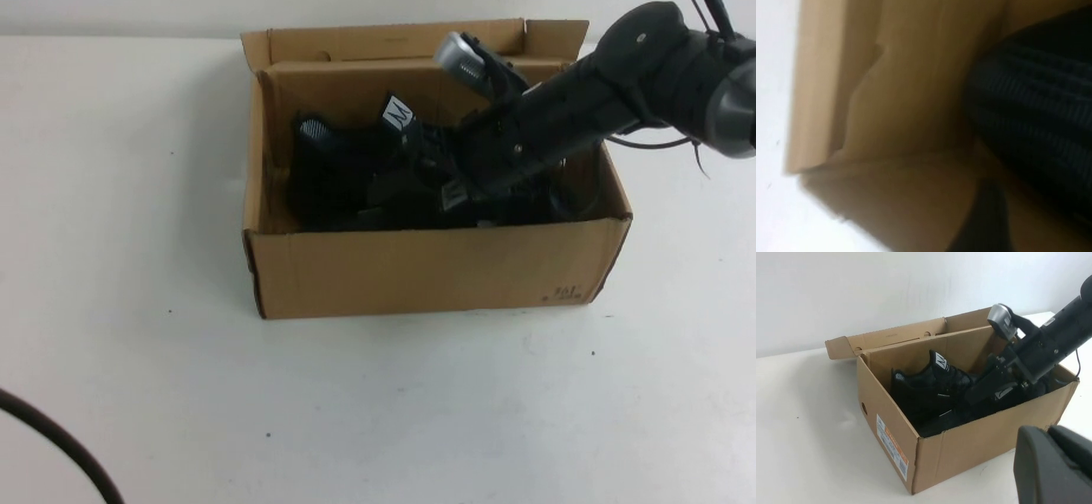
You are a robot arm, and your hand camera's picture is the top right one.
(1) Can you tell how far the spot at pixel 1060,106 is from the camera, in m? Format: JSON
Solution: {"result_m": 0.176}
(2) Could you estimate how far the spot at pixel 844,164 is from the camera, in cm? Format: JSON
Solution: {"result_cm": 20.8}
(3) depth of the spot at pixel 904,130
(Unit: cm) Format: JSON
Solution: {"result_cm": 22.8}
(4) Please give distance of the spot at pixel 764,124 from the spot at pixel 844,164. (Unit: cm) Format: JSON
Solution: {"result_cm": 30.1}
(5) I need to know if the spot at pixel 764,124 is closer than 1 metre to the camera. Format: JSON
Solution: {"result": true}
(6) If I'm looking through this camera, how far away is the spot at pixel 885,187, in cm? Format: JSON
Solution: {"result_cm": 20.0}
